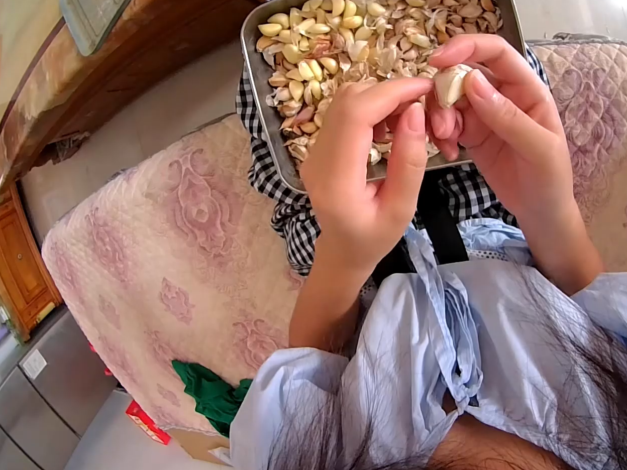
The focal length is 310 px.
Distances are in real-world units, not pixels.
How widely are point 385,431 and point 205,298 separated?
0.492 m

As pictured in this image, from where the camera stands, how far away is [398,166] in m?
0.134

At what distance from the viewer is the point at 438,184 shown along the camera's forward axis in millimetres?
313

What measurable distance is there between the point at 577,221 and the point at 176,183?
0.526 metres

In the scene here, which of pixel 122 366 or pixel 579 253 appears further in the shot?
pixel 122 366

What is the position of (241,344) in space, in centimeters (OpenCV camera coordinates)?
(-15.4, 22.0, 59.8)

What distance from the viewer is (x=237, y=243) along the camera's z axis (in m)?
0.508

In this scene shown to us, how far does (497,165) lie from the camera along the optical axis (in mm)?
159

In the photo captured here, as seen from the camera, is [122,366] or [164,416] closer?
[122,366]

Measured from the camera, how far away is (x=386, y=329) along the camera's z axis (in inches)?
8.46

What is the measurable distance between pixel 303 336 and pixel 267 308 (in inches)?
10.19

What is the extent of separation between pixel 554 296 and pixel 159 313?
2.376ft

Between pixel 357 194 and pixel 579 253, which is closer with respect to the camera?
pixel 357 194

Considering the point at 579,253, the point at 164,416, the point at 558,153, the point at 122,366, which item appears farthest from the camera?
the point at 164,416

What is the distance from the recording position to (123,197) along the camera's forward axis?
51.7 cm

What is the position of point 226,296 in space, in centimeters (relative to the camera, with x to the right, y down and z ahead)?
(-16.7, 11.4, 56.1)

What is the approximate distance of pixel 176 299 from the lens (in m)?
0.599

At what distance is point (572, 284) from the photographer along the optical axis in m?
0.212

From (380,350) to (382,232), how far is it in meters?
0.096

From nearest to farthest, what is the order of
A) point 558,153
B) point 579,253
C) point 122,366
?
point 558,153, point 579,253, point 122,366

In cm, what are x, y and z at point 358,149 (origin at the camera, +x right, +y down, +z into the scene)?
(1.7, -3.5, 12.2)

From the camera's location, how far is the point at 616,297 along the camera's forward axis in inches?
5.46

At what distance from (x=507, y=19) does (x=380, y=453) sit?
1.204ft
